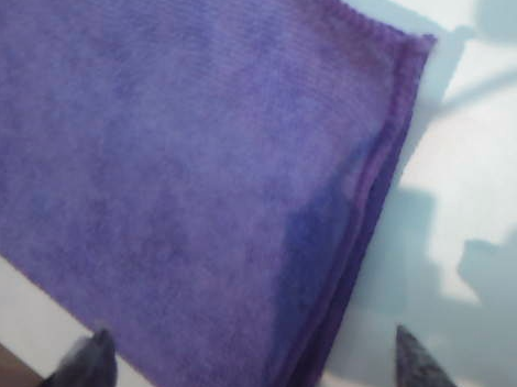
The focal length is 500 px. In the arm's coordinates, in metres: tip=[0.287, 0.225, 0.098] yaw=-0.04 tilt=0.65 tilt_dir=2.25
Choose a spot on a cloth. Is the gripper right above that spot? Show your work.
Cloth: pixel (178, 121)
Where the gripper would land: (364, 250)
Error right in the image ≈ -0.064 m
Error up in the image ≈ 0.035 m
Image right, in the arm's axes = (cos(yaw), sin(yaw)) = (cos(-0.04), sin(-0.04)) = (0.999, -0.040)
Image up, in the arm's axes = (-sin(yaw), cos(yaw)) = (0.040, 0.999)
Move = error right × image right + error up × image up = -0.064 × (0.999, -0.040) + 0.035 × (0.040, 0.999) = (-0.063, 0.038) m
Target = tip + move = (0.287, 0.225) + (-0.063, 0.038) = (0.224, 0.263) m
Distance to move = √((-0.063)² + 0.038²) = 0.074 m
Lined up (within 0.02 m)? 0.074 ≥ 0.02, so no
